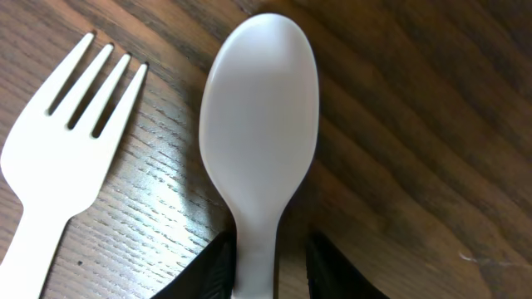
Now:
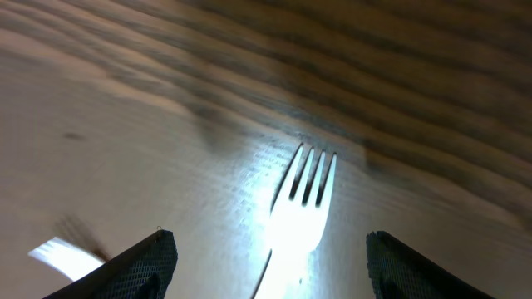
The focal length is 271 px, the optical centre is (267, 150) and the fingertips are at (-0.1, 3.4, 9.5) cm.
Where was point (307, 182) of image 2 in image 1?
[85, 94]
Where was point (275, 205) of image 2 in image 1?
[18, 119]
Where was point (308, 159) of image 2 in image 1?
[97, 59]
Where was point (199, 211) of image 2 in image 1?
out of view
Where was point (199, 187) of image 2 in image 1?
out of view
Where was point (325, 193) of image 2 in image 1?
[113, 118]
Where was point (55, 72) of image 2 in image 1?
out of view
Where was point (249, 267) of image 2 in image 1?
out of view
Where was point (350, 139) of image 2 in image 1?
[171, 44]
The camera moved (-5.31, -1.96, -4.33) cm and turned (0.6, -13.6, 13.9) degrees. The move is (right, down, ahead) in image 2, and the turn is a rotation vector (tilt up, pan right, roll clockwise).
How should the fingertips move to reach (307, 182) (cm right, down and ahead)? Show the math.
In image 1: (85, 94)
Lens distortion: small
Corrected for the turn = (85, 94) rotated by (-0.6, 13.6, -13.9) degrees = (160, 136)
Shift in x = 160 − 307 = -147 px
Pixels from centre = 160 − 267 = -107 px
Depth = (focal length × move right − pixels from centre × move ahead) ÷ shift = (271 × (-5.31) − (-107) × (-4.33)) ÷ (-147) = (-1439.01 − 463.31) ÷ (-147) = -1902.32 ÷ (-147) = 12.9 cm
Right of the camera = (x − centre x) × depth ÷ focal length = (307 − 267) × 12.9 ÷ 271 = 1.9 cm
Down from the camera = (y − centre y) × depth ÷ focal length = (182 − 150) × 12.9 ÷ 271 = 1.5 cm
From the fingertips = (right, down, depth) − fingertips = (1.9, 1.5, 12.9) − (-0.1, 3.4, 9.5) = (2.0, -1.9, 3.4) cm
Between the fingers? no
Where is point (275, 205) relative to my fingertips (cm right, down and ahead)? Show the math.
In image 1: (18, 119)
Lens distortion: small
Corrected for the turn = (18, 119) rotated by (-0.6, 13.6, -13.9) degrees = (117, 171)
Shift in x = 117 − 275 = -158 px
Pixels from centre = 117 − 267 = -150 px
Depth = (focal length × move right − pixels from centre × move ahead) ÷ shift = (271 × (-5.31) − (-150) × (-4.33)) ÷ (-158) = (-1439.01 − 649.5) ÷ (-158) = -2088.51 ÷ (-158) = 13.2 cm
Right of the camera = (x − centre x) × depth ÷ focal length = (275 − 267) × 13.2 ÷ 271 = 0.4 cm
Down from the camera = (y − centre y) × depth ÷ focal length = (205 − 150) × 13.2 ÷ 271 = 2.7 cm
From the fingertips = (right, down, depth) − fingertips = (0.4, 2.7, 13.2) − (-0.1, 3.4, 9.5) = (0.5, -0.7, 3.7) cm
Between the fingers? no
